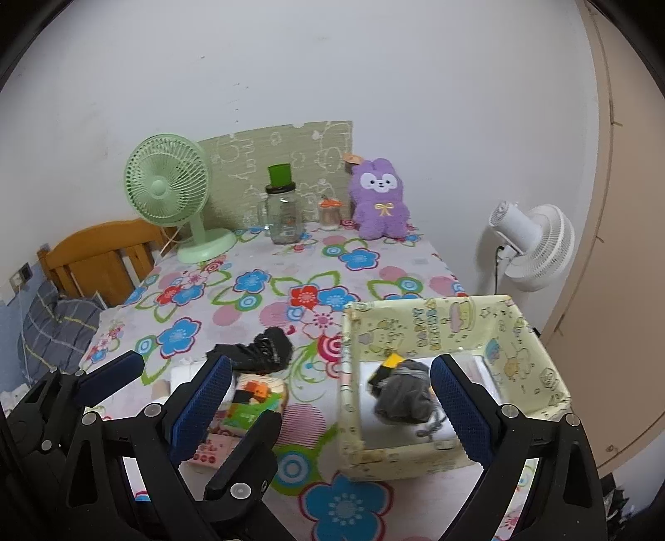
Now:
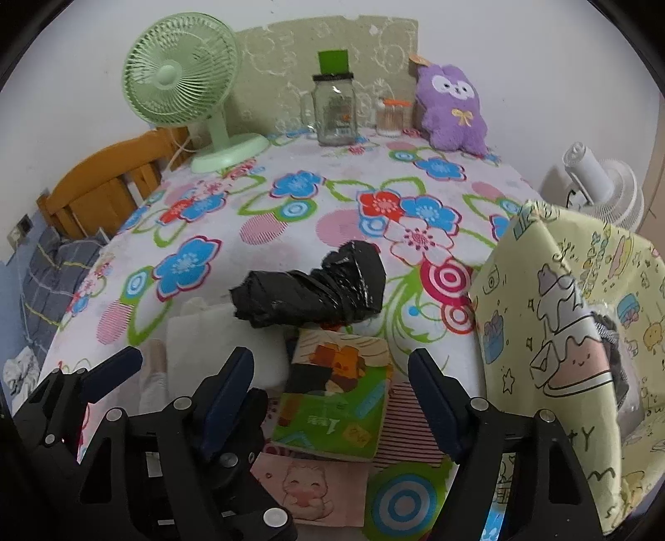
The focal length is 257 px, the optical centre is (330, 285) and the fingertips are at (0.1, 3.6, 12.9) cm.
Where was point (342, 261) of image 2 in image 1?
[264, 339]
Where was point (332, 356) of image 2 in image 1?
[255, 387]
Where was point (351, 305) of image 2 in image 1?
[267, 362]
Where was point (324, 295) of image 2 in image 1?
[252, 357]
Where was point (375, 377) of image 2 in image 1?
[275, 397]
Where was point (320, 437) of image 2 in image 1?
[245, 423]
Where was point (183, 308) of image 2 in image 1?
[178, 363]
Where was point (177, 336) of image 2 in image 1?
[176, 377]
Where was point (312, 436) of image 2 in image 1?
[242, 422]
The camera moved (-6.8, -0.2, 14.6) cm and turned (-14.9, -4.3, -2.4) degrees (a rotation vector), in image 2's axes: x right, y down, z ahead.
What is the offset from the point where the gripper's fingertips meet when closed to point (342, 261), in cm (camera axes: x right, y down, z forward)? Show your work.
In image 1: (264, 339)
Lens distortion: too large to triangulate
Depth by eye ≈ 16.9 cm
Right of the camera = (x - centre x) · depth / focal length = (342 - 330) · 16.9 / 257 = 0.8 cm
Down from the camera = (y - centre y) · depth / focal length = (261 - 285) · 16.9 / 257 = -1.6 cm
Offset = (right, down, depth) - fingertips = (0.8, -1.6, 16.9) - (0.1, 3.6, 12.9) = (0.7, -5.2, 4.0) cm
Would the fingertips close on that exact spot? no
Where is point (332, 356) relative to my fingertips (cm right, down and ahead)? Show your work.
In image 1: (255, 387)
Lens distortion: too large to triangulate
Depth by eye ≈ 14.3 cm
Right of the camera = (x - centre x) · depth / focal length = (332 - 330) · 14.3 / 257 = 0.1 cm
Down from the camera = (y - centre y) · depth / focal length = (356 - 285) · 14.3 / 257 = 4.0 cm
Offset = (right, down, depth) - fingertips = (0.1, 4.0, 14.3) - (0.1, 3.6, 12.9) = (0.0, 0.4, 1.4) cm
Would the fingertips close on that exact spot? maybe
